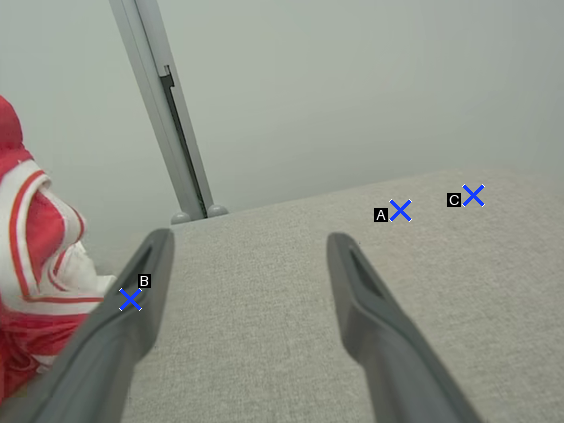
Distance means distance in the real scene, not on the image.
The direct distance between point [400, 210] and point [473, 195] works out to 7 cm.
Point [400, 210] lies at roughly 37 cm from the camera.
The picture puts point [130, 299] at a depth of 8 cm.
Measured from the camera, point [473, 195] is 37 cm away.
